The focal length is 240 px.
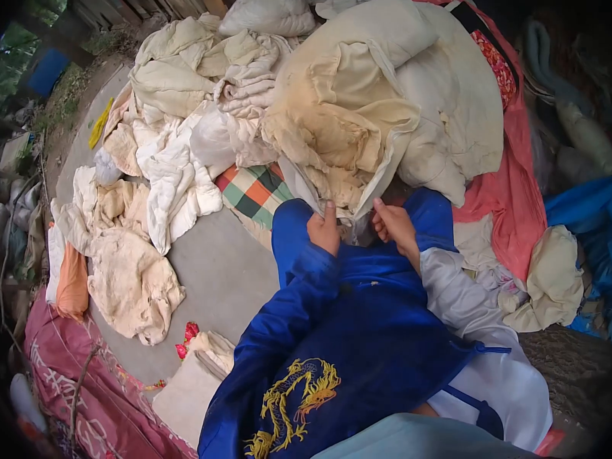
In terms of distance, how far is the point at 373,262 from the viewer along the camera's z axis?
1.906 ft

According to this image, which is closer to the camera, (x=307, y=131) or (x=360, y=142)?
(x=307, y=131)

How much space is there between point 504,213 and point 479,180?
232 mm

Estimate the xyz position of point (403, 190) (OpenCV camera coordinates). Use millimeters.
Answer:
(384, -152, 864)

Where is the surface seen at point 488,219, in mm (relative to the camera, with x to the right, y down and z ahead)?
(897, -38, 898)

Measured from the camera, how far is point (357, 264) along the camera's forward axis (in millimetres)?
580

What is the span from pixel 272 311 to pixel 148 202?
1.12 metres

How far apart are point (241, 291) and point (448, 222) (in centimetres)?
102.6

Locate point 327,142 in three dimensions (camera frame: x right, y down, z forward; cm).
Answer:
(4.6, -18.5, 47.5)

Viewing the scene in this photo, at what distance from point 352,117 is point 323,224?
247 millimetres

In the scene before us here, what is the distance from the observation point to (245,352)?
1.312 feet

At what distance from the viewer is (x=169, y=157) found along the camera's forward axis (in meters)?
1.06

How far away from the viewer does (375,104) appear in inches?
19.96

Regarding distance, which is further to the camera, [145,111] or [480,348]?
[145,111]

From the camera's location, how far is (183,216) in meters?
1.23

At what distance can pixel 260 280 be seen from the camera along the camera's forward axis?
116.2 cm

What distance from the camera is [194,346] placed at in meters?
1.10

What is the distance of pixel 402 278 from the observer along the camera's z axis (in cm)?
56.3

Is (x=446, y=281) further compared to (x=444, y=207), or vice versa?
(x=444, y=207)

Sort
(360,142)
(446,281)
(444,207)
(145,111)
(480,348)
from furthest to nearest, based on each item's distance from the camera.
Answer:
(145,111) → (444,207) → (360,142) → (446,281) → (480,348)

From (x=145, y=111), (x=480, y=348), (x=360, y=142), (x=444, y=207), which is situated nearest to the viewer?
(x=480, y=348)

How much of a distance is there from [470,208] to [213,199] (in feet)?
4.18

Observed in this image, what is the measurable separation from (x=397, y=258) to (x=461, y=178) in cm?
32.4
